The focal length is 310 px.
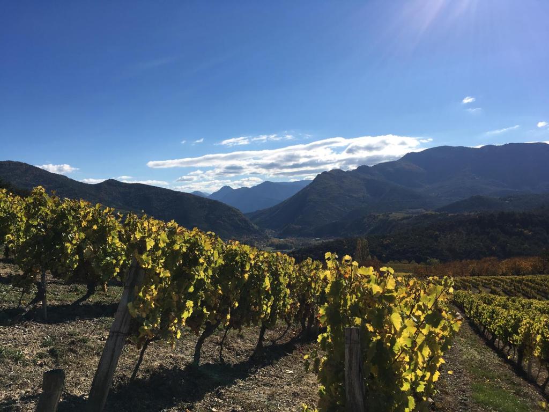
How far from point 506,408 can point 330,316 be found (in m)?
9.19

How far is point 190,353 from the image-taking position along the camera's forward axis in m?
9.43

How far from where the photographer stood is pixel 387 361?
3.89m

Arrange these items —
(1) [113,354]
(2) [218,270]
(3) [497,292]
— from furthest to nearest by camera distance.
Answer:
(3) [497,292] > (2) [218,270] > (1) [113,354]

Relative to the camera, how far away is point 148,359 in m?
8.26

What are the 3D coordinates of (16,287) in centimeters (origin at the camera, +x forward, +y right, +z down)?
(1185, -989, 311)

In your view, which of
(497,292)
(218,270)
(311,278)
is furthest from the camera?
(497,292)

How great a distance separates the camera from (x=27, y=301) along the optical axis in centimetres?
1027

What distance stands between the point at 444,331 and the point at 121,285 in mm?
16692

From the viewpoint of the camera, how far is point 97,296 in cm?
1324

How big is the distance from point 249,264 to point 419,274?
69.2m

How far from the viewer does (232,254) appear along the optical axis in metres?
9.65

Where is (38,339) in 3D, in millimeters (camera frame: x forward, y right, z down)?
(7738, -5897, 3334)

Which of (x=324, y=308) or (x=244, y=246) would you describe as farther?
(x=244, y=246)

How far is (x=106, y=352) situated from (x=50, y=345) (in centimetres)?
389

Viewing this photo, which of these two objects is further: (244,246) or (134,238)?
(244,246)

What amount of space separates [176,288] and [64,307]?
671 cm

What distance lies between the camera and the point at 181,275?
282 inches

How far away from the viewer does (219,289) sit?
8.93m

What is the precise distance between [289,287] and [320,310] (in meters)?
10.3

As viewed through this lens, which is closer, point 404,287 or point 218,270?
point 404,287

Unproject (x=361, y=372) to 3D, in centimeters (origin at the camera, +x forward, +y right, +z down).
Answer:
(372, 104, 200)

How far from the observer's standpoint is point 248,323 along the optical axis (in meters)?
10.6
